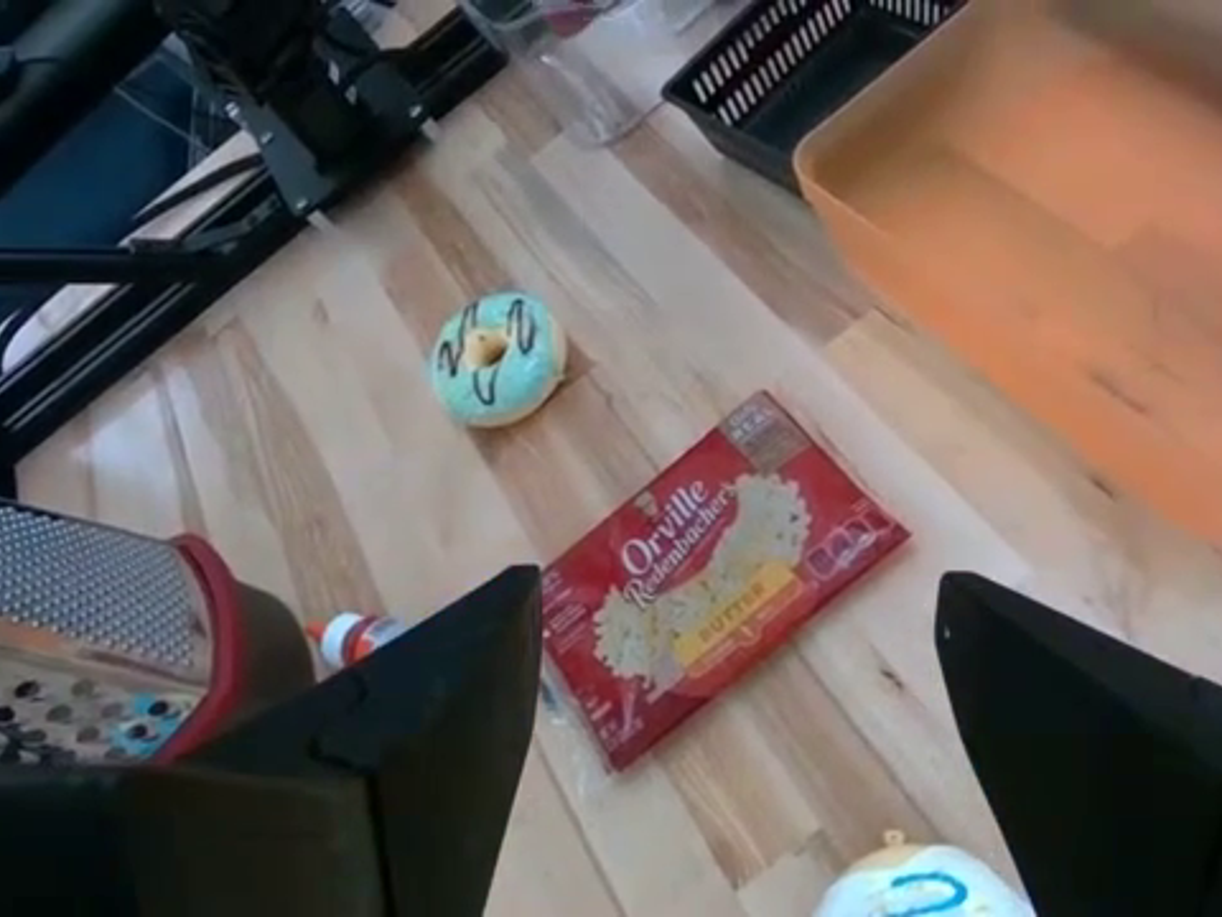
To grasp the doughnut, what opening width is needed, in centimeters?
Answer: The doughnut: about 7.8 cm.
What distance separates the bottle near (334, 635) from the doughnut near (497, 368), in centimeters?
Answer: Close to 16.2 cm.
